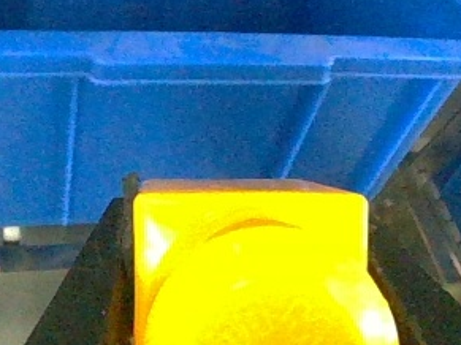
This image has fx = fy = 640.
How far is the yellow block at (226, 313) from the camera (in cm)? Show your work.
Physical size ~ 2.6 cm
Endpoints: (135, 313), (390, 313)
Apparent size = 390 - 135 = 255 px
Distance = focal length * physical size / apparent size = 640 * 2.6 / 255 = 6.5 cm
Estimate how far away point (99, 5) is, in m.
0.63
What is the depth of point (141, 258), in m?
0.07
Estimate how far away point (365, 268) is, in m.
0.07
